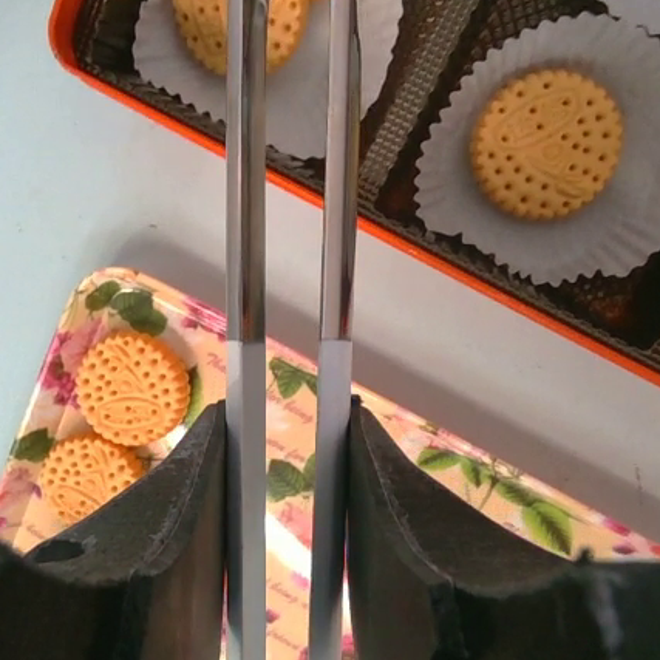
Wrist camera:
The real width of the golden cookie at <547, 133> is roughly 47mm.
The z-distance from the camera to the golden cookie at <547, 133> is 217mm.
